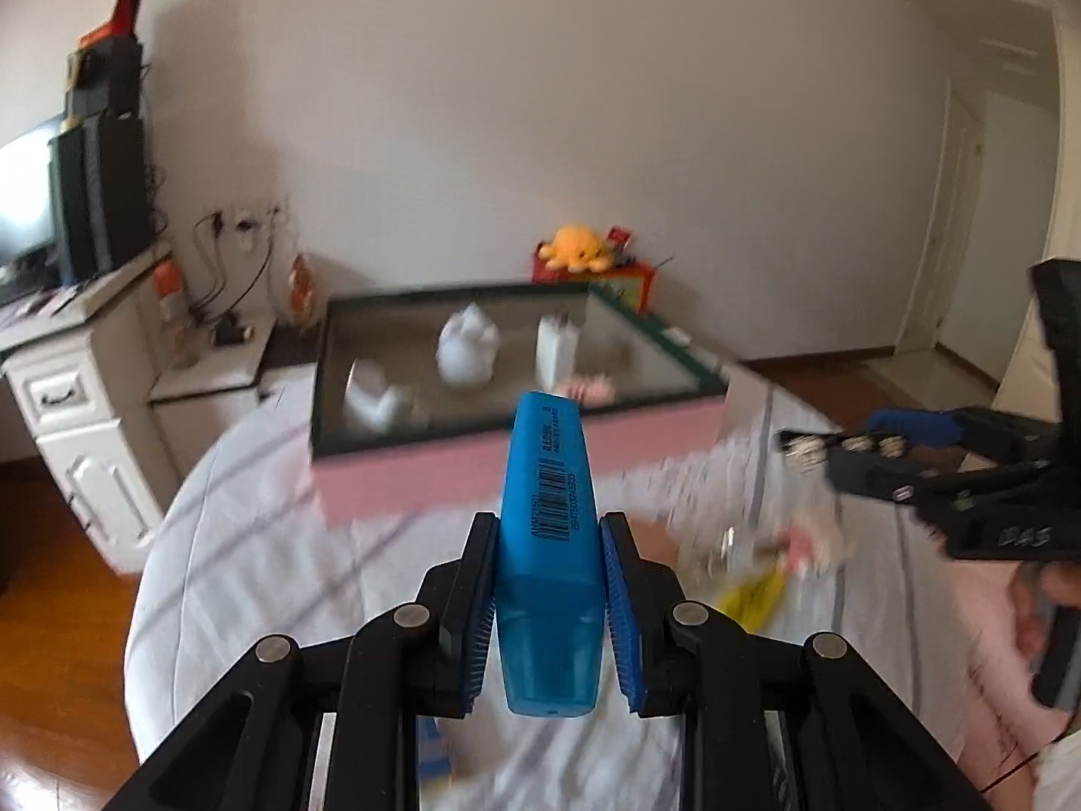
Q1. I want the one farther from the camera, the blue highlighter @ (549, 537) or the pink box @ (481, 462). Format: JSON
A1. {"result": "pink box"}

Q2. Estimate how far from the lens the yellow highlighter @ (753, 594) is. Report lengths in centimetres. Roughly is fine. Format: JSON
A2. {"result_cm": 21}

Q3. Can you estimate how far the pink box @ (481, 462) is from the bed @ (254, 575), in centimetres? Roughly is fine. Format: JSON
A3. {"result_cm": 15}

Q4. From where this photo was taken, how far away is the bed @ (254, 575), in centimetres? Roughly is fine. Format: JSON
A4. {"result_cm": 21}

